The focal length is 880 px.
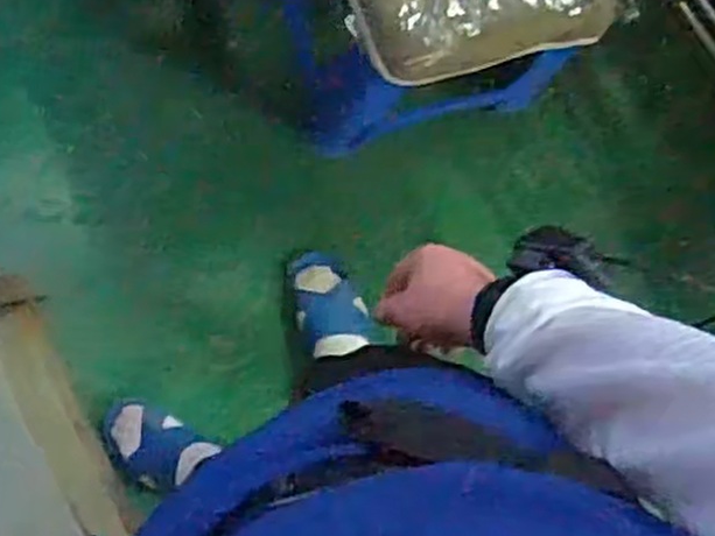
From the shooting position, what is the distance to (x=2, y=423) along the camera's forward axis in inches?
32.52

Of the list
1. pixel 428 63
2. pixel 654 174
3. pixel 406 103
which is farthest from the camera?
pixel 654 174

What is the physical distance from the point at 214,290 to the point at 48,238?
294mm

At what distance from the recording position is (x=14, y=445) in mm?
830

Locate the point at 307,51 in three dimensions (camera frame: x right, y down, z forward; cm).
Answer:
(-7.7, -33.4, 134.3)

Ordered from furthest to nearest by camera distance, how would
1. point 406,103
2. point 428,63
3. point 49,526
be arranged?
point 406,103
point 428,63
point 49,526

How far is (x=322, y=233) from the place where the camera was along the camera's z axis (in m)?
1.388

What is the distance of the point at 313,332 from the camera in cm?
138.3

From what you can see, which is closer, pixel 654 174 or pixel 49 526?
pixel 49 526

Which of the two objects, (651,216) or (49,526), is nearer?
(49,526)

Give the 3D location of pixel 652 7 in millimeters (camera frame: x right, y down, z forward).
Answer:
(434, -387, 1336)

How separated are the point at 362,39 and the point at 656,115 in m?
0.659

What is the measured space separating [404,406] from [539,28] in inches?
24.32

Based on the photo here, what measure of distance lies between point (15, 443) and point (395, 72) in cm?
55.1

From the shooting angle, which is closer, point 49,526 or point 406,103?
point 49,526

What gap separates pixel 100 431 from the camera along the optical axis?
1.327 meters

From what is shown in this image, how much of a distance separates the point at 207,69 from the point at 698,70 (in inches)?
28.96

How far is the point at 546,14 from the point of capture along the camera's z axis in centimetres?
97.3

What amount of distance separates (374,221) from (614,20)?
19.41 inches

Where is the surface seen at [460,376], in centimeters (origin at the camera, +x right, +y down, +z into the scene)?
(6.0, 6.4, 54.1)

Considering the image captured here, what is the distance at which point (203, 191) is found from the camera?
4.581 ft

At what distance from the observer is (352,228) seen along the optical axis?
55.21 inches

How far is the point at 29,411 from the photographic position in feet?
3.868
